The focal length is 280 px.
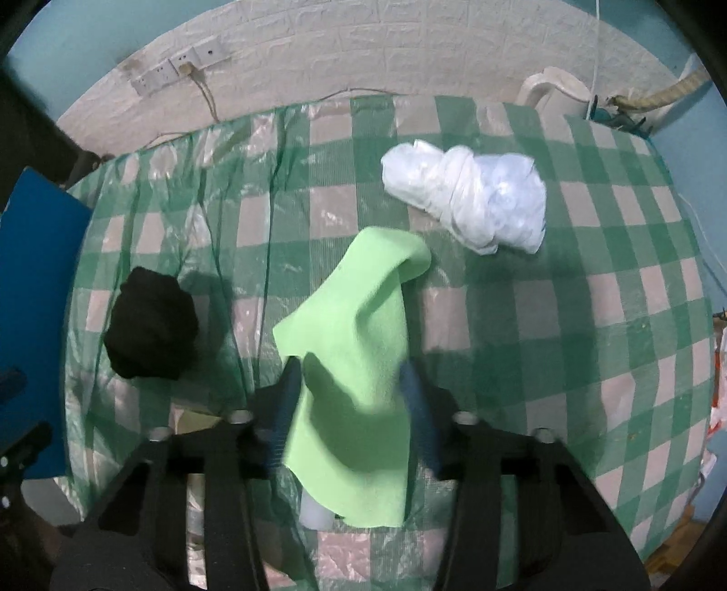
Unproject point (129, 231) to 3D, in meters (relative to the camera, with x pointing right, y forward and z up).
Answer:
(-0.188, 0.178, 0.053)

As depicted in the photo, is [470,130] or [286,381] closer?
[286,381]

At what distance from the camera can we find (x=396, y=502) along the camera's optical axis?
0.11 metres

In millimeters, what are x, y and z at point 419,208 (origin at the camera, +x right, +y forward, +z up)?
(41, 159, 51)

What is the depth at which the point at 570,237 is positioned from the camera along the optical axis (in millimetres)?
141

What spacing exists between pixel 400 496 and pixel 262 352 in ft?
0.35

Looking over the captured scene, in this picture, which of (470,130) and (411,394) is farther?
(470,130)

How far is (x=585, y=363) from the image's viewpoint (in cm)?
12.2

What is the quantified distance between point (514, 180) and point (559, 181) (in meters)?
0.09

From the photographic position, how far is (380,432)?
0.11m

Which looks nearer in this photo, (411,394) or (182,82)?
(411,394)

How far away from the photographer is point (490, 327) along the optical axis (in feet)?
0.46

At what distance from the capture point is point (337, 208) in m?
0.17

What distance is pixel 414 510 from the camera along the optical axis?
0.12m

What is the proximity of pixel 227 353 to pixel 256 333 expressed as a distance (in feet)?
0.07

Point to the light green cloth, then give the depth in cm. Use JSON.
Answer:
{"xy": [359, 364], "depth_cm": 10.6}

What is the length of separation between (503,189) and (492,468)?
0.11 m

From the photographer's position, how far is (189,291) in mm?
165
